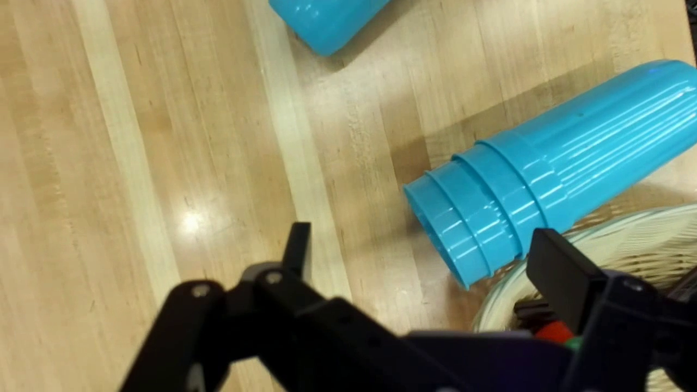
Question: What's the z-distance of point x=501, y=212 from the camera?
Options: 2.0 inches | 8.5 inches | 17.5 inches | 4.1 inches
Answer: 8.5 inches

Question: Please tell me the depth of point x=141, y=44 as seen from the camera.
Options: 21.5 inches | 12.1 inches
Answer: 12.1 inches

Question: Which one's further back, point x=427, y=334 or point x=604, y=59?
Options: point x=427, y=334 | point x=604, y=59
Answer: point x=604, y=59

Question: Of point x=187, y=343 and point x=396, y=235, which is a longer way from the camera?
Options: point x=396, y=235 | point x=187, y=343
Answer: point x=396, y=235

